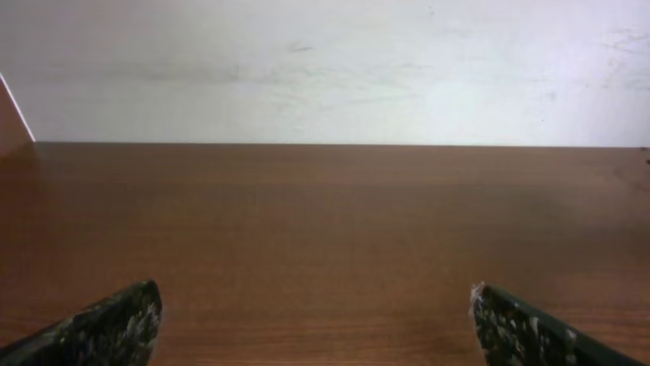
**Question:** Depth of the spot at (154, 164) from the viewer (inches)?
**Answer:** 21.4

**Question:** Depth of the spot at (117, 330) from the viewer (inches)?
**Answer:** 2.9

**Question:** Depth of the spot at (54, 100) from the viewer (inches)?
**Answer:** 22.9

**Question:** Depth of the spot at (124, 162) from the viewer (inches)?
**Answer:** 21.6

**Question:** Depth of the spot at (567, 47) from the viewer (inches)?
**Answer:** 21.5

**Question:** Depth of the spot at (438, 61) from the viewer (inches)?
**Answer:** 21.9

